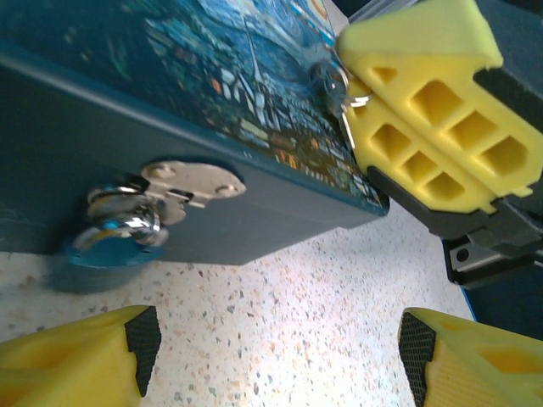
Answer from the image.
Operator: how far do my fingers have to go to hit the spot seen at (109, 242), each way
Answer in a sentence.
Robot: Shift 0.042 metres left, 0.026 metres up and 0.002 metres forward.
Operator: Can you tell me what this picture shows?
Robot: A dark blue-green box with a painted-looking lid and shiny metal hardware sits on a speckled surface, with yellow and black gripper fingers around it.
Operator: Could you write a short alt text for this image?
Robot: Yellow robotic gripper fingers near a decorated dark box with metal fittings on a speckled surface.
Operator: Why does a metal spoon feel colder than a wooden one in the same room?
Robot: Metal conducts heat away from your hand faster than wood does.
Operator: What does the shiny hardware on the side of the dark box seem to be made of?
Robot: It seems to be made of polished, silvery metal.
Operator: How far must the end effector travel sideways and vertically to aim directly at the spot seen at (333, 83)? Answer in a sentence.
Robot: The move is 0.016 metres right and 0.060 metres up.
Operator: For a straight-on approach to the spot seen at (191, 179), what lateral and vertical repositioning does the gripper need first? Answer in a sentence.
Robot: You'd go 0.018 metres left and 0.046 metres up.
Operator: Tell me the distance between the camera and the spot seen at (191, 179). Answer in a sentence.
Robot: The camera is 0.068 metres from the spot seen at (191, 179).
